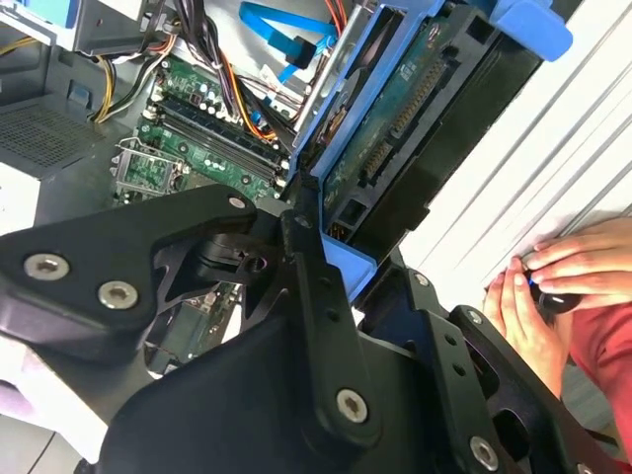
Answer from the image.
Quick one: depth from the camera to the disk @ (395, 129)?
120 millimeters

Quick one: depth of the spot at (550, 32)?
97 millimeters

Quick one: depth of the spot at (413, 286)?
121 millimeters

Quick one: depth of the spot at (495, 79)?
107 millimeters

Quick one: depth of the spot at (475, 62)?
106 millimeters

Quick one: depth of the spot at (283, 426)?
64 millimeters

